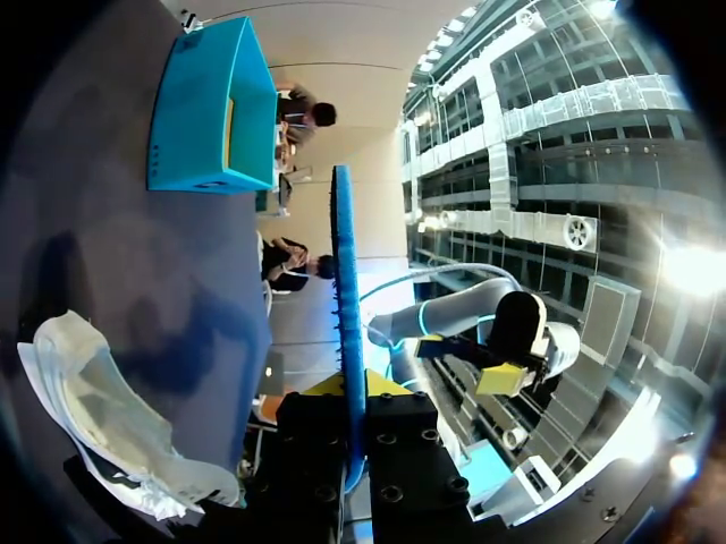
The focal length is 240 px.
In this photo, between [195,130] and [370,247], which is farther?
[370,247]

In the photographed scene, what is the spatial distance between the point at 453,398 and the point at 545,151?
6.097m

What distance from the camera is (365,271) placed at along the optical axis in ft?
7.882

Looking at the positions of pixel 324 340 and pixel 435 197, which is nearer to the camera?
pixel 324 340

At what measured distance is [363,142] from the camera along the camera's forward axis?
2.259m

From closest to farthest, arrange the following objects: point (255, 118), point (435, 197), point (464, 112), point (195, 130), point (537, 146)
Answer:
point (195, 130) < point (255, 118) < point (537, 146) < point (464, 112) < point (435, 197)

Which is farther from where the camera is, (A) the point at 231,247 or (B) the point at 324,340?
(B) the point at 324,340

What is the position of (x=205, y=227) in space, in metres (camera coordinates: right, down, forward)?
(-0.351, -0.115, 0.455)

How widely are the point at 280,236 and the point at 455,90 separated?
16.660 feet

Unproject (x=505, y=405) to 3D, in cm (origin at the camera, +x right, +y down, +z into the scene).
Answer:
(313.6, 275.6, 397.2)

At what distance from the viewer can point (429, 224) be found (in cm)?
617.6

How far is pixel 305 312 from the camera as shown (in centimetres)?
224.0

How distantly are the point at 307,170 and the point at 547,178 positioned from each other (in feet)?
12.172

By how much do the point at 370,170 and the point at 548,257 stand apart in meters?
3.476

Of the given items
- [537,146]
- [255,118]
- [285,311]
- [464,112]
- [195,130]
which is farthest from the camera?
[464,112]

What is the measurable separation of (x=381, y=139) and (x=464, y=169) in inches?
133.00

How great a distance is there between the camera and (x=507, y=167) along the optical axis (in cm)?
321.5

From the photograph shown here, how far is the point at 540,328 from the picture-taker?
0.217 meters

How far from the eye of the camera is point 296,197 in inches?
86.17

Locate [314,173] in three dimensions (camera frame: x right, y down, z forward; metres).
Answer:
(-0.454, -1.033, 2.197)

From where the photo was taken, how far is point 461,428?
473.3 centimetres

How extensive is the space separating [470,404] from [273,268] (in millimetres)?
5659

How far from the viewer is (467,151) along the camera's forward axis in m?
3.994
